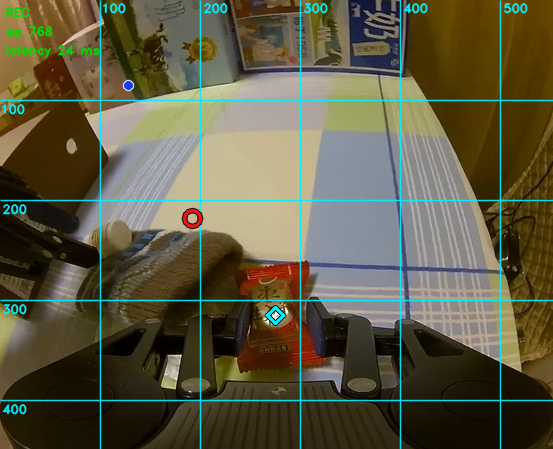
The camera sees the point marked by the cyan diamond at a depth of 136 millimeters.
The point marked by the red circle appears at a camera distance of 246 millimeters.
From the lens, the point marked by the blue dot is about 429 millimeters away.
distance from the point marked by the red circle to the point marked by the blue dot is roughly 370 millimeters
